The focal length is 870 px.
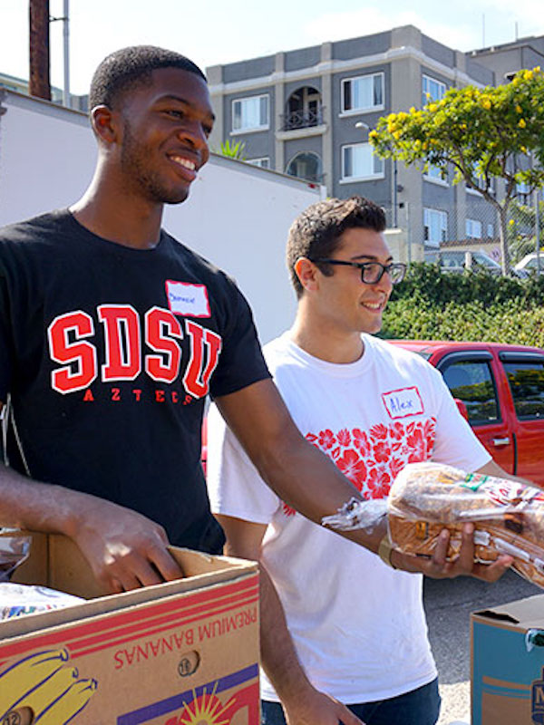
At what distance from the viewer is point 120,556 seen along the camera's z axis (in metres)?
1.32

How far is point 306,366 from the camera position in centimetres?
246

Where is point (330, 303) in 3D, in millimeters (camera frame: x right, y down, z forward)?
(175, -178, 2598)

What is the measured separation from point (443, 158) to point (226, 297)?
1808 cm

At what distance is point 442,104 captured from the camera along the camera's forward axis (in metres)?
18.8

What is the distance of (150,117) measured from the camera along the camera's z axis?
1853 millimetres

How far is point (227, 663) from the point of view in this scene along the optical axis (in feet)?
3.76

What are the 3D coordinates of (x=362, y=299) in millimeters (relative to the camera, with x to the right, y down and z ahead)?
(270, -189, 2592)

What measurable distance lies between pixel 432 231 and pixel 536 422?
29.2 m

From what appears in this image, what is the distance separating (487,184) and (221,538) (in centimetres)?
1829

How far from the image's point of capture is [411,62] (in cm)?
3497

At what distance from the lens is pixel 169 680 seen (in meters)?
1.08

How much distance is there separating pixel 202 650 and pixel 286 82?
39689 mm

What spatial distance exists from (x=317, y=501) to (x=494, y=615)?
0.45 meters

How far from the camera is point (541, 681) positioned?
5.59 ft

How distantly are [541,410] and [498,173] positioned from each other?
13197 millimetres

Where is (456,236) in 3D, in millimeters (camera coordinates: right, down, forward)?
(7428, -5055, 34875)

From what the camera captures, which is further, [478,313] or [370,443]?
[478,313]

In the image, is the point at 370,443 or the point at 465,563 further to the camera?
the point at 370,443

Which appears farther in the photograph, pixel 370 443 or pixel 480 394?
pixel 480 394

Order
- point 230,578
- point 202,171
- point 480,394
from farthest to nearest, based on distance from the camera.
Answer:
1. point 202,171
2. point 480,394
3. point 230,578

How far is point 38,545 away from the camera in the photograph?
151cm

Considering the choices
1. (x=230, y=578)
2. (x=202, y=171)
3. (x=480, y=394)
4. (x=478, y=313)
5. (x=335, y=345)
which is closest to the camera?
(x=230, y=578)
